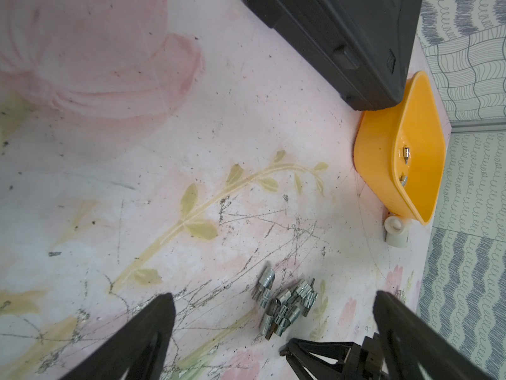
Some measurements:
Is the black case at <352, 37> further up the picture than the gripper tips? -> Yes
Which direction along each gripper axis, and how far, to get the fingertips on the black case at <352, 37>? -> 0.069 m right; 0.112 m up; 0.160 m forward
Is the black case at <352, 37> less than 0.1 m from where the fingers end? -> No
